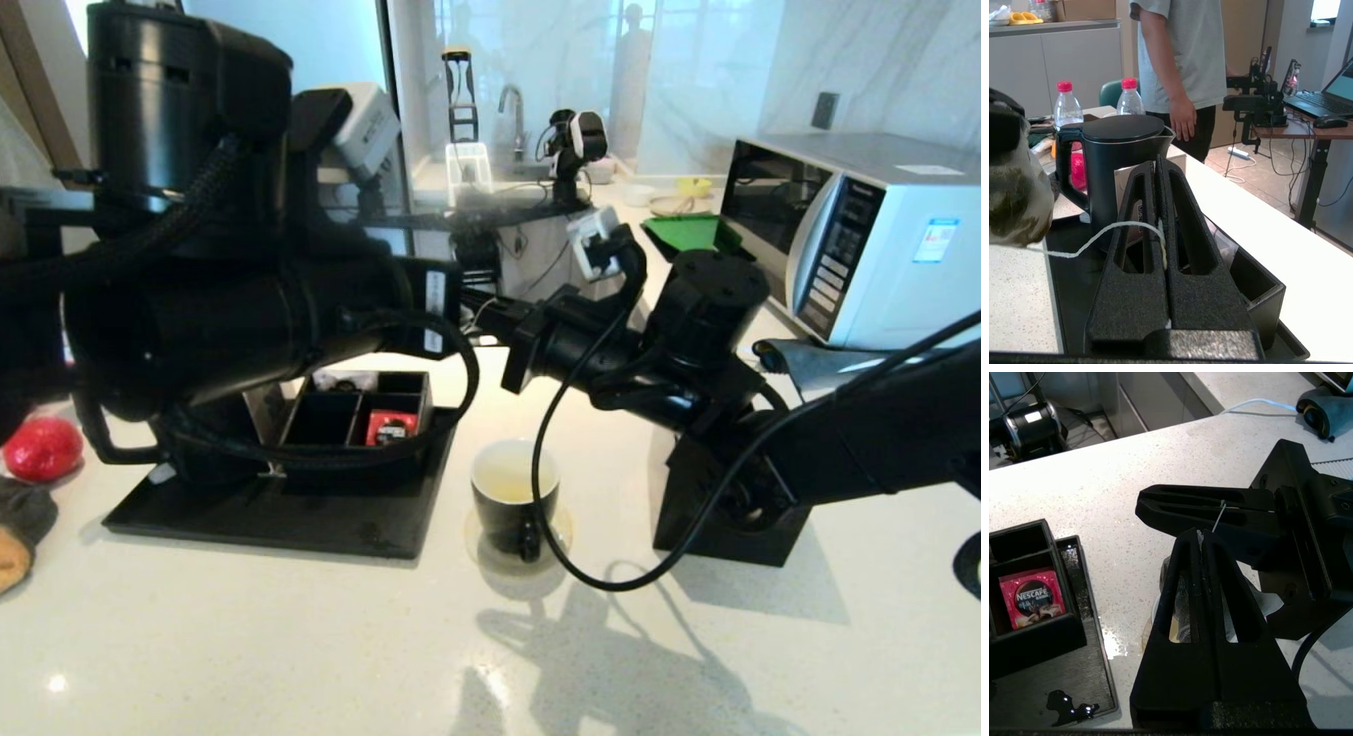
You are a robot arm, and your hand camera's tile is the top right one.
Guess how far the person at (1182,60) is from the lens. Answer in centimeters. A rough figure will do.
105cm.
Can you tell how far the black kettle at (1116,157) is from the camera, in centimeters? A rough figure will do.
42cm.
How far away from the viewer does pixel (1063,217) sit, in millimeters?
588mm.
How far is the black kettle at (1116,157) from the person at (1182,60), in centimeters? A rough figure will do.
73cm.
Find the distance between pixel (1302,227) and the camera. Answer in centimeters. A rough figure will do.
57cm.
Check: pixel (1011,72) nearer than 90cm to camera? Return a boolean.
False
